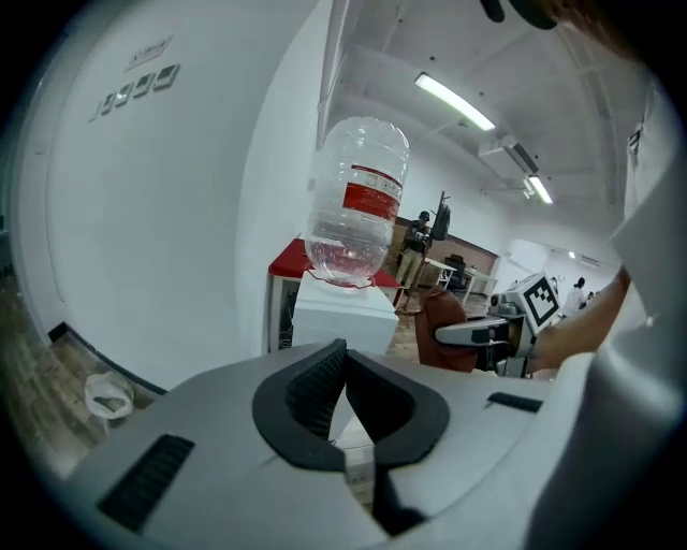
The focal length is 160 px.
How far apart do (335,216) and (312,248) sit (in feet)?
0.337

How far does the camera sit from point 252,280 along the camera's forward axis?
1.819 feet

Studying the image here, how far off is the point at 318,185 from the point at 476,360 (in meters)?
0.465

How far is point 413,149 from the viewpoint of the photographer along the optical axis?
2548 millimetres

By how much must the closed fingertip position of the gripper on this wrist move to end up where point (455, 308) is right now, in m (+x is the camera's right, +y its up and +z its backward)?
(0.159, -0.001, -0.099)

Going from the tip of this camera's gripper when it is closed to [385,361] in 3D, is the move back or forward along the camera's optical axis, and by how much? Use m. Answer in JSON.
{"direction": "back", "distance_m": 0.026}

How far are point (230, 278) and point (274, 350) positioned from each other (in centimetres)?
83.7

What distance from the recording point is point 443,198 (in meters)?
1.615

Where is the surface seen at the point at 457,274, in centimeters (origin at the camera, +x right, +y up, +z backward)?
(245.0, -5.5, -303.7)

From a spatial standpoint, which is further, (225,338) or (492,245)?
(492,245)

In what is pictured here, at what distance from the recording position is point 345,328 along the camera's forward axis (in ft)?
1.272

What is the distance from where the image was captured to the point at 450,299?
0.703 feet

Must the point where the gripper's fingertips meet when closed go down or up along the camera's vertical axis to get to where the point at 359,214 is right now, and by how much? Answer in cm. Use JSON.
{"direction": "up", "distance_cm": 18.0}

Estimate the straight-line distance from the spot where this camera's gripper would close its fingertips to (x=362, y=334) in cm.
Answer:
31.6

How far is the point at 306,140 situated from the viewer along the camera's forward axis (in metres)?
1.088

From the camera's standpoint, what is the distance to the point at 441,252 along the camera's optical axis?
333.9 cm

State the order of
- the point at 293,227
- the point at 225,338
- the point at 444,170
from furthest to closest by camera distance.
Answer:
the point at 444,170 → the point at 293,227 → the point at 225,338

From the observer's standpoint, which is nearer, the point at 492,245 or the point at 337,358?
the point at 337,358

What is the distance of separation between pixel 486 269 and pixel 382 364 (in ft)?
17.948

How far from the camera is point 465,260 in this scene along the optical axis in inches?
138.05

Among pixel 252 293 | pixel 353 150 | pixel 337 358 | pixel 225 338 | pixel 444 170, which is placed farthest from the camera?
pixel 444 170

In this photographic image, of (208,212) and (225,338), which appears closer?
(208,212)

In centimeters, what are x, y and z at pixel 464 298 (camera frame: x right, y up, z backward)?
(279.1, -60.5, -320.0)

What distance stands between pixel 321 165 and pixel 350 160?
80 mm

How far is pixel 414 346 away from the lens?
1.579m

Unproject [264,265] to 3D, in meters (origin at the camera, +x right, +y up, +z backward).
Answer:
(-0.363, 0.028, -0.706)

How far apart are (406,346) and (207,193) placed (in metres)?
1.880
